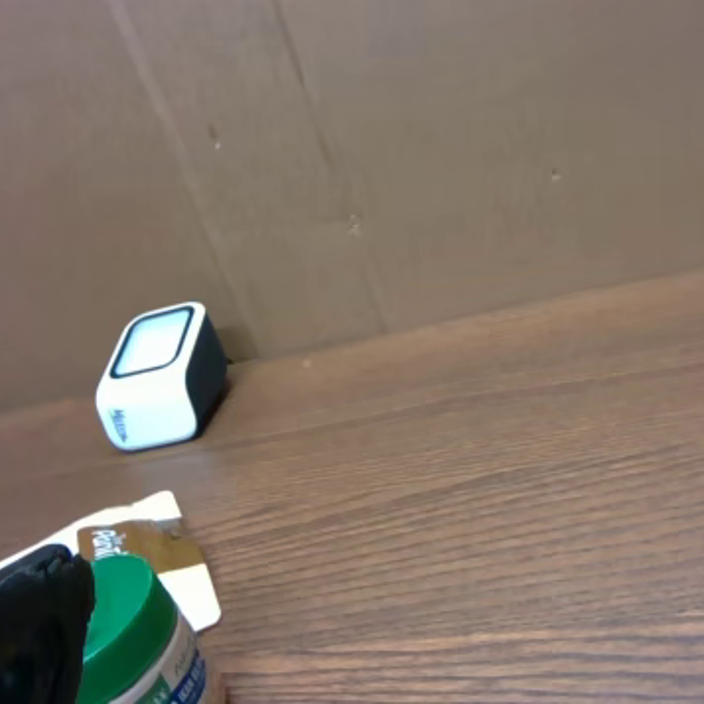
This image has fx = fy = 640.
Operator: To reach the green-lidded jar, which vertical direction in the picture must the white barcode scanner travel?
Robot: down
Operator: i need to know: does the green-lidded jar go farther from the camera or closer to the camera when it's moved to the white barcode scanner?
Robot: farther
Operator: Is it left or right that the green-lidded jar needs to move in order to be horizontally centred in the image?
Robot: right
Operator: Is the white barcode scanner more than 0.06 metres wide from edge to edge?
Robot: Yes
